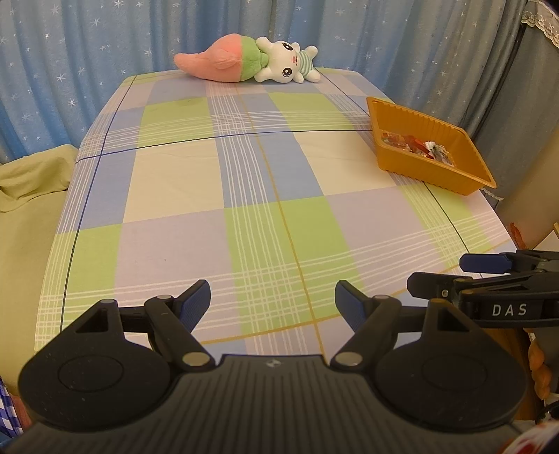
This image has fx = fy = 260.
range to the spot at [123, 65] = 66 cm.
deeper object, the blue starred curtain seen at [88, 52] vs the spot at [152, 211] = The blue starred curtain seen at [88, 52].
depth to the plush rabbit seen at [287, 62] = 59 cm.
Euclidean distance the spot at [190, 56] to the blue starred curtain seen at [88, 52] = 41 cm.
